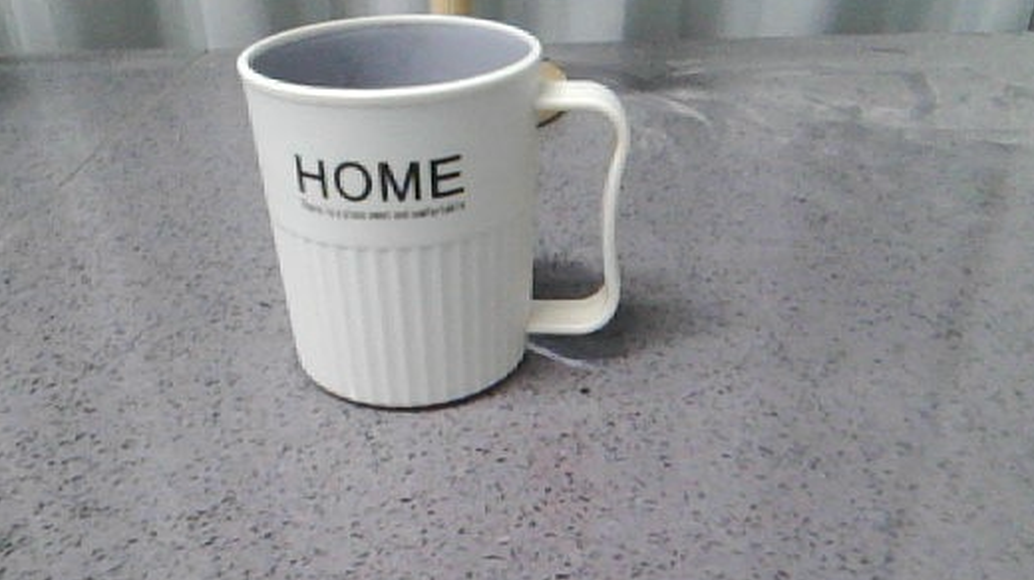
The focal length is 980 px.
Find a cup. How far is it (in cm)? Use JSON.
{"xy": [392, 124], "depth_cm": 24.5}
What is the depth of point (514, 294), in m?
0.294
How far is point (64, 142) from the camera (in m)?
0.509
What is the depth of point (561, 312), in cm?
31.6
